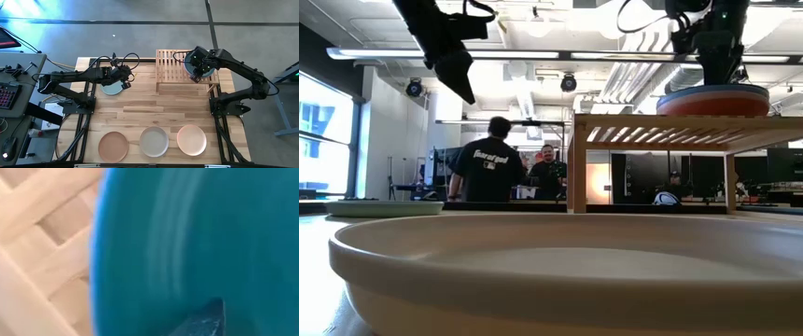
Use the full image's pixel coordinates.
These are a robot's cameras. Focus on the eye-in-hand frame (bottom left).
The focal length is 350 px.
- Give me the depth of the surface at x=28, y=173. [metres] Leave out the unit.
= 0.149
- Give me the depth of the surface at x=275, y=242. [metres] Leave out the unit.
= 0.113
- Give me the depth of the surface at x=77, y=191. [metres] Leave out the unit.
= 0.148
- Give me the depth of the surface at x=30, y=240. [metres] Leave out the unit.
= 0.152
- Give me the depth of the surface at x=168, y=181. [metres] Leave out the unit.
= 0.097
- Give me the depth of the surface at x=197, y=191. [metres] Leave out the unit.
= 0.104
